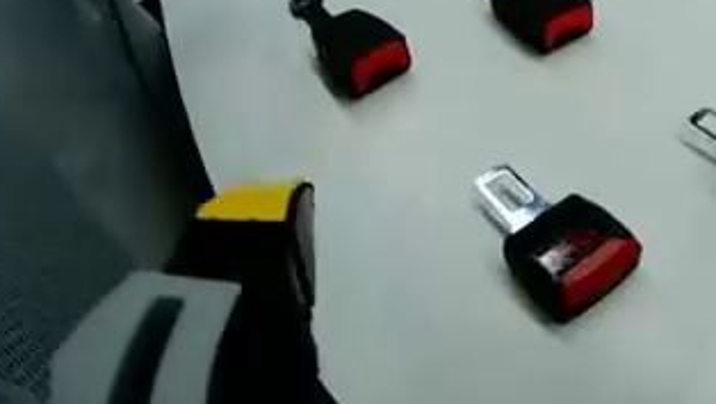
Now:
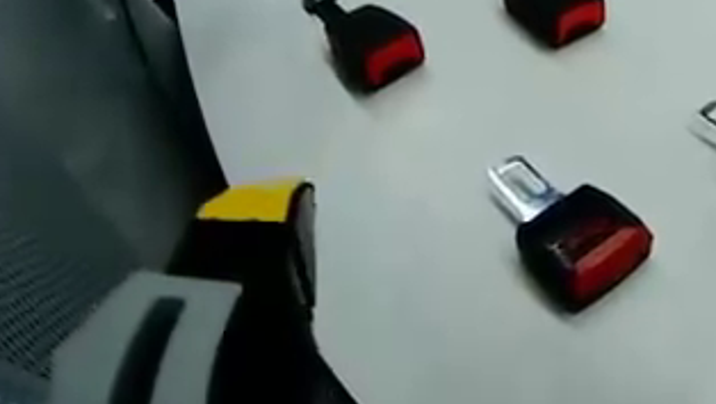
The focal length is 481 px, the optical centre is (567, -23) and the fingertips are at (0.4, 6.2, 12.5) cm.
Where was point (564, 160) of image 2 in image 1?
[551, 170]
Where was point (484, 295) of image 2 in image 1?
[472, 305]
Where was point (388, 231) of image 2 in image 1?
[376, 240]
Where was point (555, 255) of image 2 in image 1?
[543, 267]
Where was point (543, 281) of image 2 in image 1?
[531, 293]
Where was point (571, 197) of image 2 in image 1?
[558, 207]
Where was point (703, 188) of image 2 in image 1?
[692, 196]
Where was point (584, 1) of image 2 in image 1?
[573, 6]
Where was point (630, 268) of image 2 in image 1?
[618, 278]
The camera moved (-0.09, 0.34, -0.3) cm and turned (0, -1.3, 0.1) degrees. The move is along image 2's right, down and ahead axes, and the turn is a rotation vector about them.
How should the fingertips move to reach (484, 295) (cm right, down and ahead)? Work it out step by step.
Match in image 1: (472, 305)
Lens distortion: too large to triangulate
Depth ≈ 18.0 cm
Right of the camera ≈ -3.7 cm
Down from the camera ≈ 14.3 cm
Offset = (right, down, depth) - fingertips = (-3.7, 14.3, 18.0) - (0.4, 6.2, 12.5) = (-4.1, 8.1, 5.5) cm
Between the fingers? no
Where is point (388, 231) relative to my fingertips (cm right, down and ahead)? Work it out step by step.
Match in image 1: (376, 240)
Lens distortion: too large to triangulate
Depth ≈ 20.4 cm
Right of the camera ≈ -8.9 cm
Down from the camera ≈ 12.7 cm
Offset = (right, down, depth) - fingertips = (-8.9, 12.7, 20.4) - (0.4, 6.2, 12.5) = (-9.3, 6.5, 7.9) cm
Between the fingers? no
